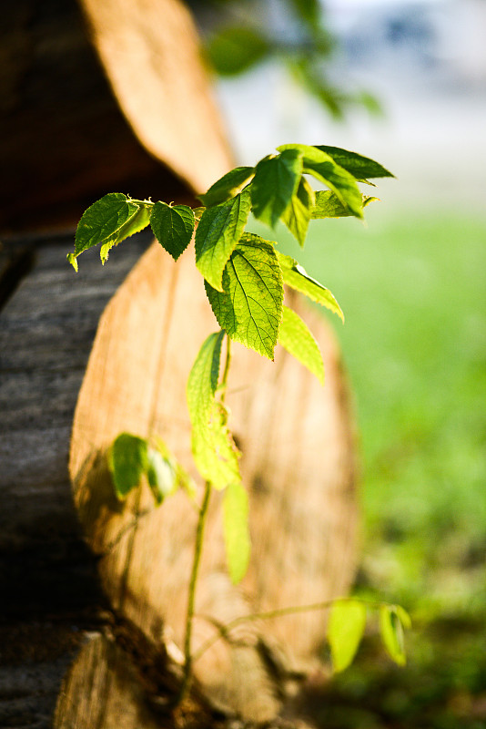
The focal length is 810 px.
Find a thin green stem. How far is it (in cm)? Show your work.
Position in the image: (197, 557)
Edges: (176, 704), (227, 335)
Size in pixels = sqrt((227 - 176)^2 + (704 - 335)^2) = 373 px
Real size: about 20.6 cm
Distance = focal length * real size / size in pixels = 810 * 20.6 / 373 = 44.7 cm
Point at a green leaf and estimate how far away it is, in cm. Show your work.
Position in the image: (210, 417)
Edges: (203, 343), (217, 487)
Size in pixels = sqrt((217 - 203)^2 + (487 - 343)^2) = 145 px
Real size: about 7.2 cm
Distance = focal length * real size / size in pixels = 810 * 7.2 / 145 = 40.2 cm
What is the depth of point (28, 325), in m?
0.468
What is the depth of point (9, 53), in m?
0.571
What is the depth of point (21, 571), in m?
0.442
